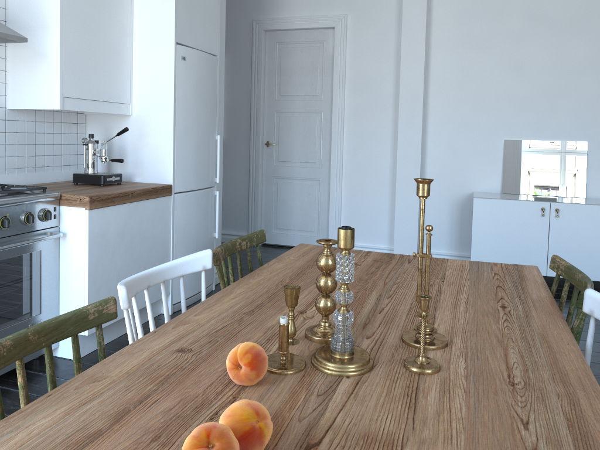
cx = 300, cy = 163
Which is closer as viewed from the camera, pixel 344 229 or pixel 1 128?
pixel 344 229

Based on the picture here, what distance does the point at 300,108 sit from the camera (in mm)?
5530

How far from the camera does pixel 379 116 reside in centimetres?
521

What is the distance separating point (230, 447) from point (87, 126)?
3.27 meters

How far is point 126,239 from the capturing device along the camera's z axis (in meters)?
2.98

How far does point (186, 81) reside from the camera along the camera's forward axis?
11.5 feet

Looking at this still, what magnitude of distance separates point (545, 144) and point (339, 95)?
6.58 feet

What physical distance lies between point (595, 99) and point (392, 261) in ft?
11.4

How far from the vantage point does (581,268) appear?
4182mm

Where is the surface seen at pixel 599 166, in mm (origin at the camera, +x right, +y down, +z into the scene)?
(2672, 23, 4609)

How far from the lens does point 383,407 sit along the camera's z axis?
3.18 feet

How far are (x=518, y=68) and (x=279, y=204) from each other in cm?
276

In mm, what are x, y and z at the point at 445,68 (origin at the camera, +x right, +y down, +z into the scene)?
(1404, -922, 4995)

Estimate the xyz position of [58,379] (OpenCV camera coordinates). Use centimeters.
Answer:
(-118, 106, 252)

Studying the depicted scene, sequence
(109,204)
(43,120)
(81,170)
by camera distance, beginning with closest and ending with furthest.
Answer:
(109,204)
(43,120)
(81,170)

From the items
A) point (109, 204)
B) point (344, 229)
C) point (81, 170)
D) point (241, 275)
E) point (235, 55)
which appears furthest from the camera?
point (235, 55)

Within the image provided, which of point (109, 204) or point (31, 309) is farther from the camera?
point (109, 204)

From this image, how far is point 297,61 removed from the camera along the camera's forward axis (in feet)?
18.1

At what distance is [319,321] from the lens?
1.31 meters

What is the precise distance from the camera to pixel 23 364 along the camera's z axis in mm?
1027

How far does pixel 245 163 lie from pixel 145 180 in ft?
7.46

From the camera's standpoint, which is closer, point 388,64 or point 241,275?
point 241,275

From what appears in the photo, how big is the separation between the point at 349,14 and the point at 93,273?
366 centimetres
